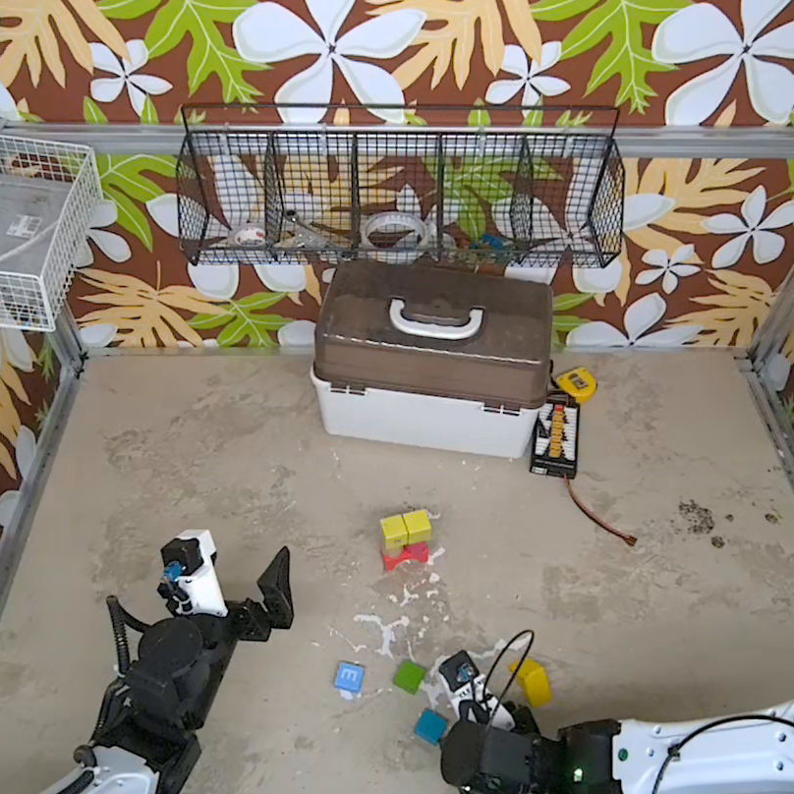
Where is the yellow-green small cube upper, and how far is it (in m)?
(418, 525), 0.919 m
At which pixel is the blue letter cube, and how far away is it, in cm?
(349, 674), 87.0 cm
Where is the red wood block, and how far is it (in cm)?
(410, 551), 95.5 cm
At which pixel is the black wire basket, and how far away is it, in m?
(274, 183), 0.983 m
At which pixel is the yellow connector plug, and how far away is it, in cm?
(578, 382), 116.1 cm
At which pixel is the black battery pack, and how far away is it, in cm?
(553, 433), 109.5 cm
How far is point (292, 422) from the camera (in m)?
1.139
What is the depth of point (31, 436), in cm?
114.4
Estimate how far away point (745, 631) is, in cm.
94.4
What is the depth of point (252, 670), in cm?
89.3
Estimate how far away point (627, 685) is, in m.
0.877
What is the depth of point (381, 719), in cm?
85.3
